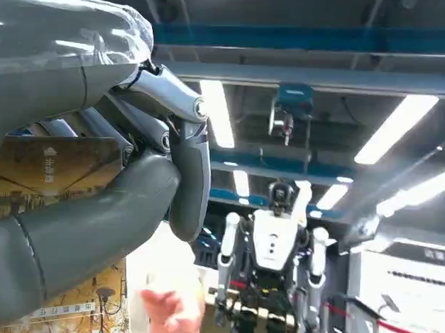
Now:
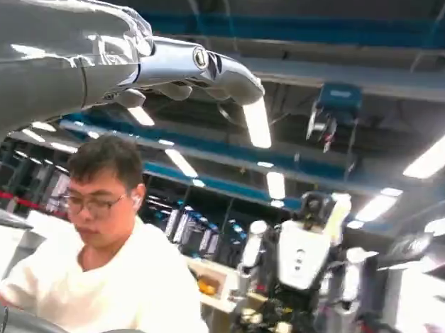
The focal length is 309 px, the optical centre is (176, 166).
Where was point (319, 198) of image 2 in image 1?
[284, 187]
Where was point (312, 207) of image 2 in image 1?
[279, 196]
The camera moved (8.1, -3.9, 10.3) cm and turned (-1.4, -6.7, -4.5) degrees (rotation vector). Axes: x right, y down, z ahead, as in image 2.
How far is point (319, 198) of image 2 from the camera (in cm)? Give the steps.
Same point in image 1: (284, 187)
Lens distortion: small
With the camera's turn undone = (284, 187) rotated by (1.4, 6.7, 4.5) degrees = (324, 191)
Shift in y = 191 − 198 = -7 px, too small to triangulate
Depth ≈ 185.0 cm
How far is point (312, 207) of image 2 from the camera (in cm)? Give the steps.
Same point in image 1: (279, 196)
Lens distortion: small
With the camera's turn undone = (279, 196) rotated by (1.4, 6.7, 4.5) degrees = (318, 199)
Shift in y = 199 − 207 = -8 px, too small to triangulate
Depth ≈ 184.9 cm
